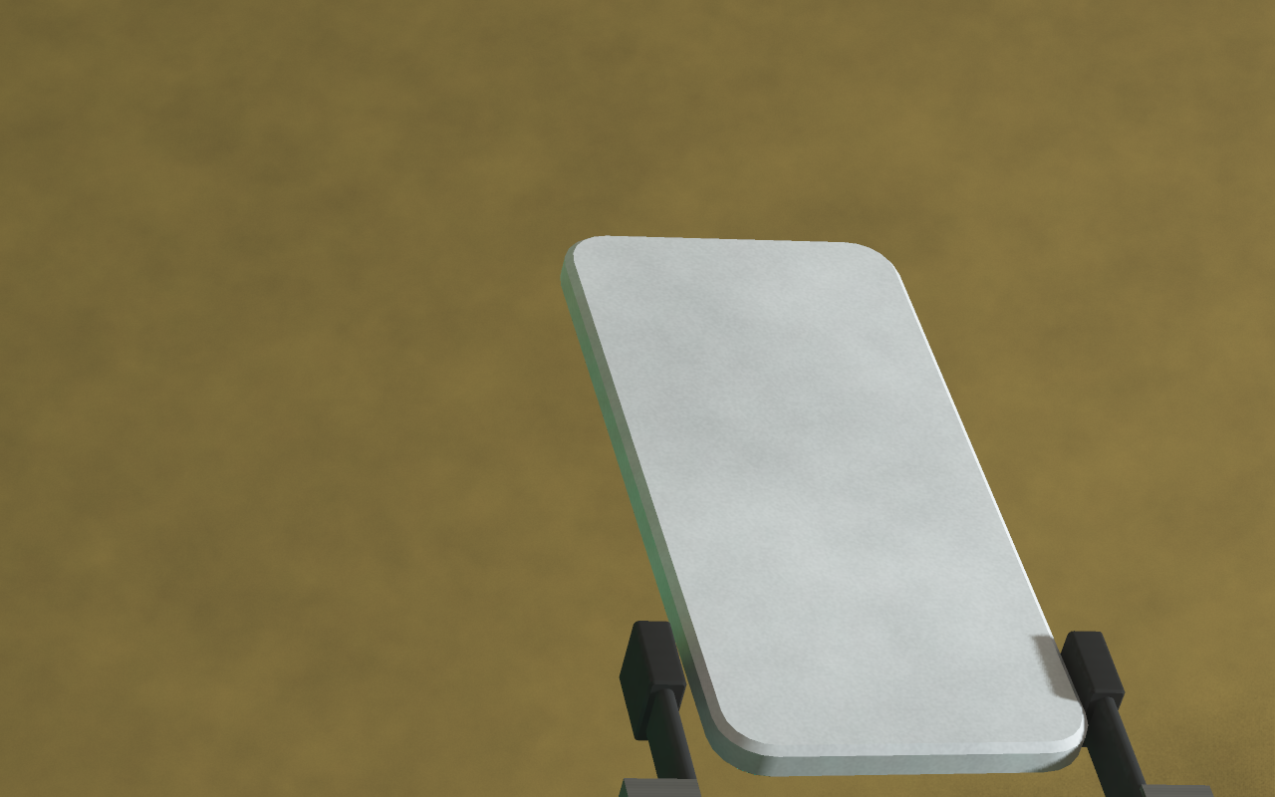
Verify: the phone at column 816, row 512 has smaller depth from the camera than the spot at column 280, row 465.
Yes.
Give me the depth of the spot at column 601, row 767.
About 6 feet.
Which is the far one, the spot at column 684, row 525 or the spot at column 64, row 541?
The spot at column 64, row 541 is the farther one.
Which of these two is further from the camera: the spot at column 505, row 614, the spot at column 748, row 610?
The spot at column 505, row 614.
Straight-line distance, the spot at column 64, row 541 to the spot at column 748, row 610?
5 feet
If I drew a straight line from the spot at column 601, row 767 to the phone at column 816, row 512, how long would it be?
Close to 4 feet.
